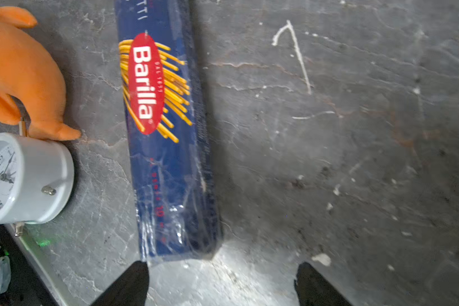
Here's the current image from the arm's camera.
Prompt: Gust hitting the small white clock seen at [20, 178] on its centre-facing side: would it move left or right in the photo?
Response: left

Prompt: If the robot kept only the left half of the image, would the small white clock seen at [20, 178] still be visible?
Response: yes

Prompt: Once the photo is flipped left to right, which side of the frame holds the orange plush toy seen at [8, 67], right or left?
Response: right

